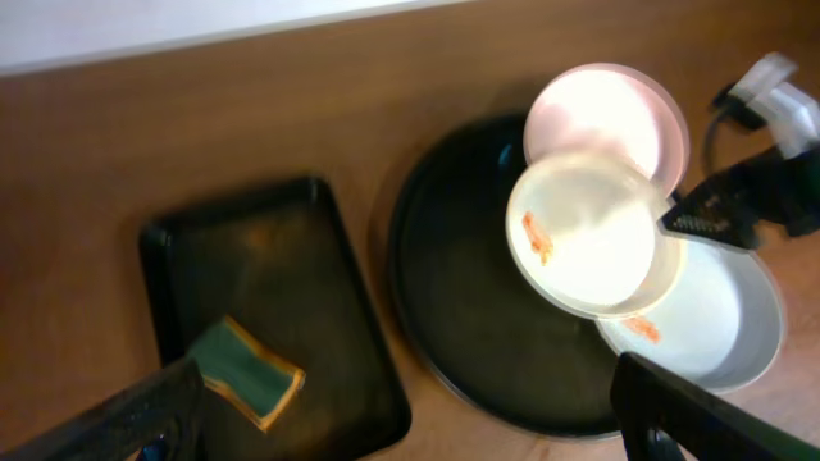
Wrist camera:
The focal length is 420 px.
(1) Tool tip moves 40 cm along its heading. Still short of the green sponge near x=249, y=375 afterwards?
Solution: No.
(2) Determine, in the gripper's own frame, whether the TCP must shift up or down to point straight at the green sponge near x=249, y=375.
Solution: Down.
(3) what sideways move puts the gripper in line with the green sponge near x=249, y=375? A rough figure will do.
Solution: 6 in to the left.
